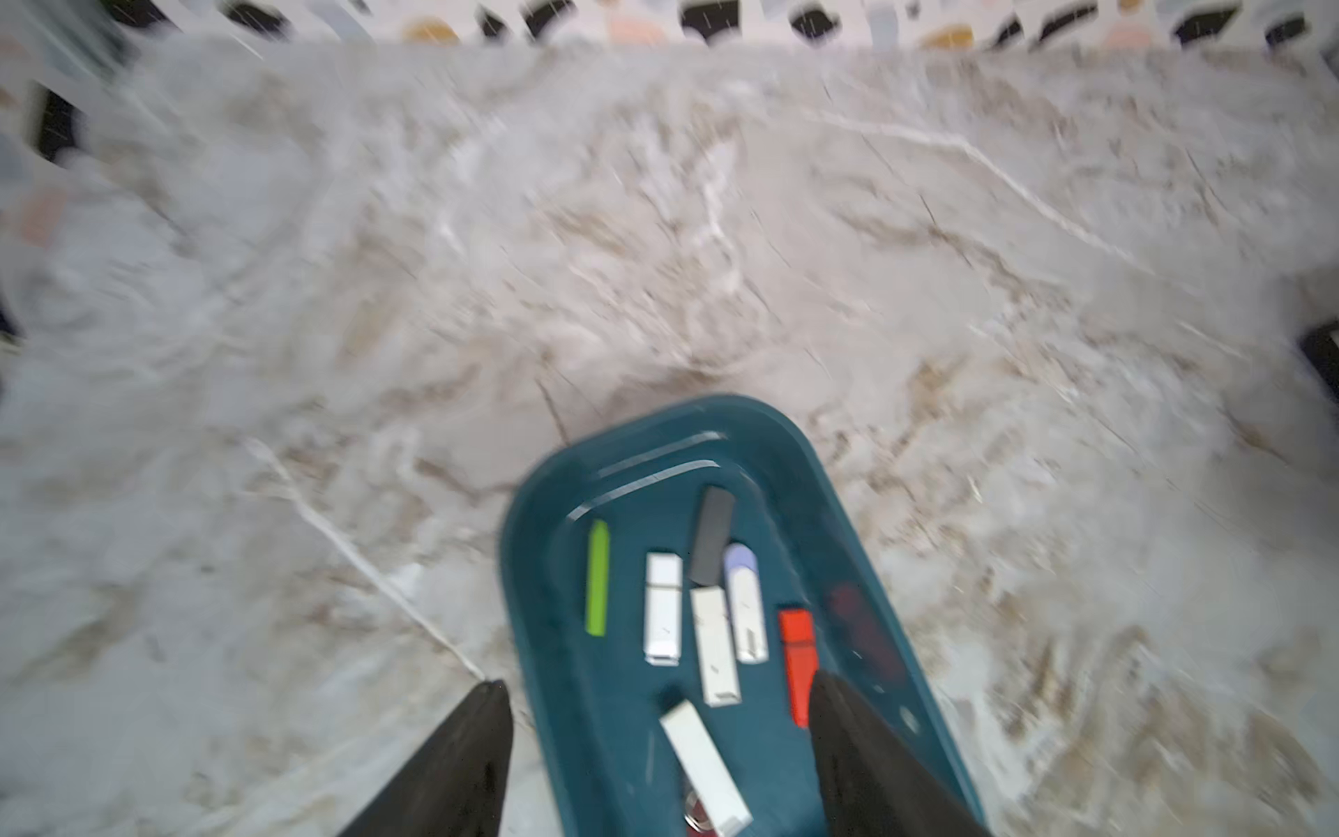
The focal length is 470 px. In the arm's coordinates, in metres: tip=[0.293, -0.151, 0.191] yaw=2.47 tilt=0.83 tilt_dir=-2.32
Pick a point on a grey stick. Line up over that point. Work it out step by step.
Grey stick: pixel (711, 534)
Where the gripper would land: (637, 645)
Offset right in the image ~ 0.042 m
Offset up in the image ~ 0.056 m
Image right, in the arm's axes = (cos(yaw), sin(yaw)) = (cos(2.47), sin(2.47)) = (-0.783, 0.622)
Image up, in the arm's axes = (-sin(yaw), cos(yaw)) = (-0.622, -0.783)
Move = offset right * image right + offset up * image up = 0.042 * (-0.783, 0.622) + 0.056 * (-0.622, -0.783) = (-0.068, -0.018) m
Target = tip + move = (0.293, -0.151) + (-0.068, -0.018) = (0.225, -0.169) m
Length of the move = sqrt((-0.068)**2 + (-0.018)**2) = 0.070 m
Lined up already (within 0.02 m)? 0.070 >= 0.02, so no
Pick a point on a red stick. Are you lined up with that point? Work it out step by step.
Red stick: pixel (796, 651)
Where the gripper would land: (637, 645)
Offset right in the image ~ 0.088 m
Offset up in the image ~ -0.003 m
Image right, in the arm's axes = (cos(yaw), sin(yaw)) = (cos(2.47), sin(2.47)) = (-0.783, 0.622)
Image up, in the arm's axes = (-sin(yaw), cos(yaw)) = (-0.622, -0.783)
Move = offset right * image right + offset up * image up = 0.088 * (-0.783, 0.622) + (-0.003) * (-0.622, -0.783) = (-0.067, 0.057) m
Target = tip + move = (0.293, -0.151) + (-0.067, 0.057) = (0.226, -0.094) m
Length of the move = sqrt((-0.067)**2 + 0.057**2) = 0.088 m
Lined up (within 0.02 m)? 0.088 >= 0.02, so no
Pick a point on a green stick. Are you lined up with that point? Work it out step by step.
Green stick: pixel (597, 576)
Where the gripper would land: (637, 645)
Offset right in the image ~ -0.024 m
Offset up in the image ~ 0.033 m
Image right, in the arm's axes = (cos(yaw), sin(yaw)) = (cos(2.47), sin(2.47)) = (-0.783, 0.622)
Image up, in the arm's axes = (-sin(yaw), cos(yaw)) = (-0.622, -0.783)
Move = offset right * image right + offset up * image up = -0.024 * (-0.783, 0.622) + 0.033 * (-0.622, -0.783) = (-0.002, -0.041) m
Target = tip + move = (0.293, -0.151) + (-0.002, -0.041) = (0.291, -0.192) m
Length of the move = sqrt((-0.002)**2 + (-0.041)**2) = 0.041 m
Lined up (within 0.02 m)? 0.041 >= 0.02, so no
